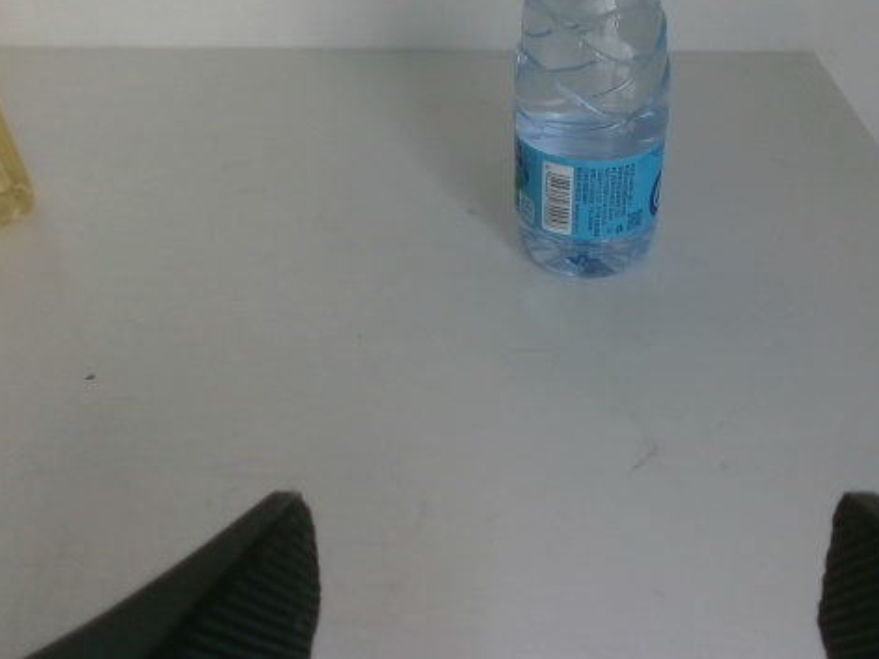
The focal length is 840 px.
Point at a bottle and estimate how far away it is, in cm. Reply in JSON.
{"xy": [591, 60], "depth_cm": 32.0}
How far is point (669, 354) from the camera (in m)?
0.329
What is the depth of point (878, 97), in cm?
60.7
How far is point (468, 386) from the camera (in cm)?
31.6
